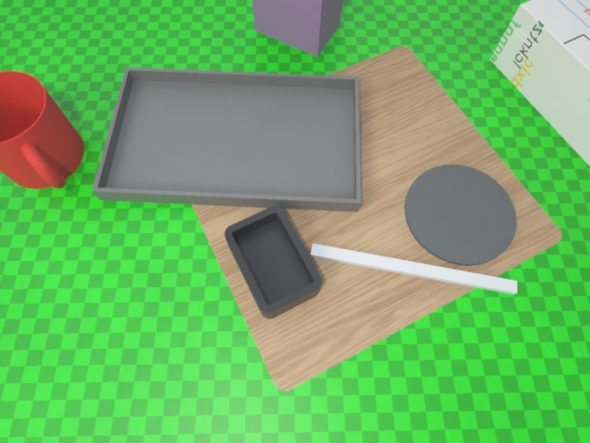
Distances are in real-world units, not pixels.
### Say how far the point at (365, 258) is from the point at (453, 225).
roughly 8 cm

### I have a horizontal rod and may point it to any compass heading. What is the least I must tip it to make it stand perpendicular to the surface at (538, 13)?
roughly 89 deg

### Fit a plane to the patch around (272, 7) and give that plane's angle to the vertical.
roughly 0 deg

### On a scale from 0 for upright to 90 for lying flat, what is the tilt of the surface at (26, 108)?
roughly 1 deg

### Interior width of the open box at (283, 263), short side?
roughly 4 cm

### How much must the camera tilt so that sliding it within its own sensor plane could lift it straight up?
roughly 66 deg

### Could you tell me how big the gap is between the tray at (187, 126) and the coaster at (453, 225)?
roughly 4 cm

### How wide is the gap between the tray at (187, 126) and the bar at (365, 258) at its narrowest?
roughly 3 cm

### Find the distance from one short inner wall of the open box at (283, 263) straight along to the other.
roughly 7 cm

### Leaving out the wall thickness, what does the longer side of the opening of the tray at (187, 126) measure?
roughly 22 cm

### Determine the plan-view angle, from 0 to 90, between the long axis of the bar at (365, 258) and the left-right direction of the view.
roughly 11 deg

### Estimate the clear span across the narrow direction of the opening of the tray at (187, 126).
roughly 13 cm

